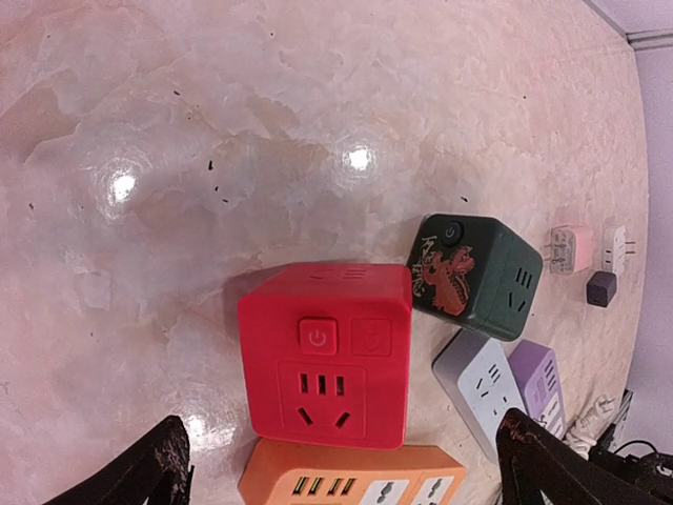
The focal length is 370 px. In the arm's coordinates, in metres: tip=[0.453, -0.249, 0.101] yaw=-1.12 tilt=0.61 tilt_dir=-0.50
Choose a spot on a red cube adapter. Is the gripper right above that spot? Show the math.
Red cube adapter: at (326, 352)
Spot straight below the gripper: (294, 391)
Error right in the image ≈ 0.010 m
Error up in the image ≈ 0.015 m
Image right, in the arm's axes = (cos(yaw), sin(yaw)) = (cos(-1.12), sin(-1.12)) = (0.436, -0.900)
Image up, in the arm's axes = (-sin(yaw), cos(yaw)) = (0.900, 0.436)
Move = error right · image right + error up · image up = 0.010 · (0.436, -0.900) + 0.015 · (0.900, 0.436) = (0.018, -0.002) m
New position = tip + move = (0.453, -0.249) + (0.018, -0.002) = (0.471, -0.251) m
Distance to move = √(0.018² + (-0.002)²) = 0.018 m
Lined up (within 0.02 m)? 0.018 < 0.02, so yes
